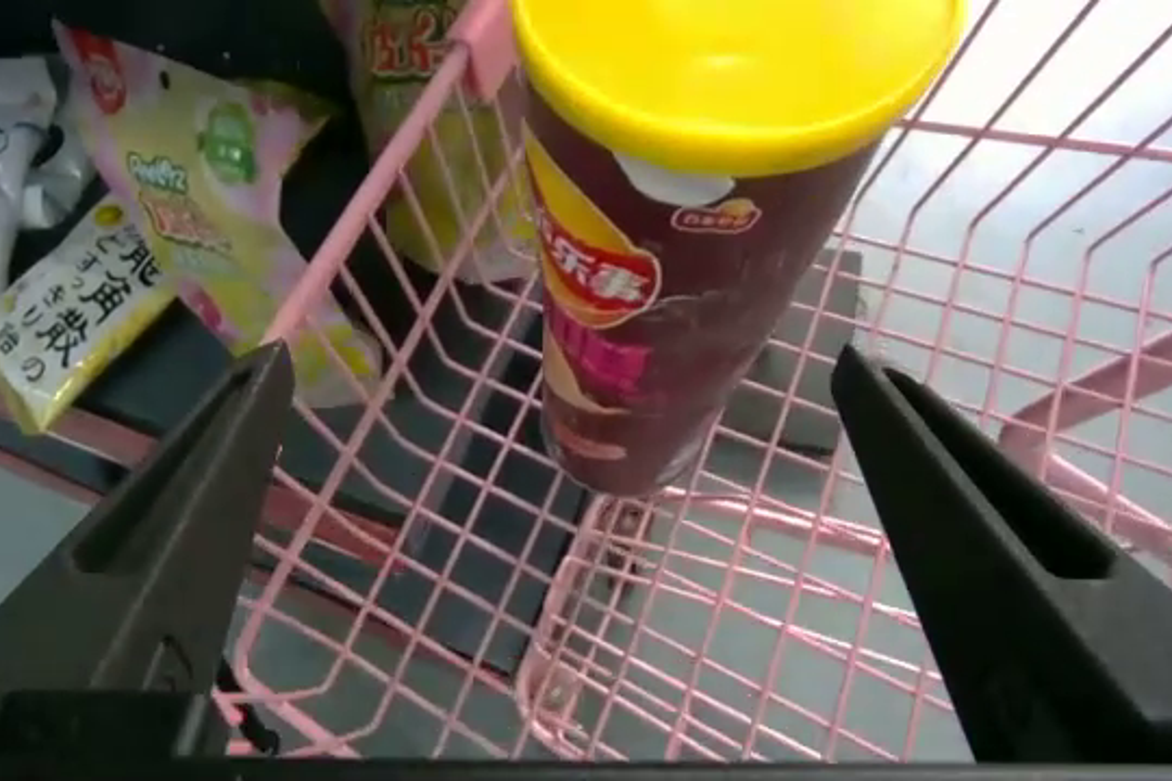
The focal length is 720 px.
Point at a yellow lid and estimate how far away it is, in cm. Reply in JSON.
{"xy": [741, 87], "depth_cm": 10.1}
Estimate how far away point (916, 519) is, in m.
0.096
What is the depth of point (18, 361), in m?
0.479
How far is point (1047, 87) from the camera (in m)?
1.067
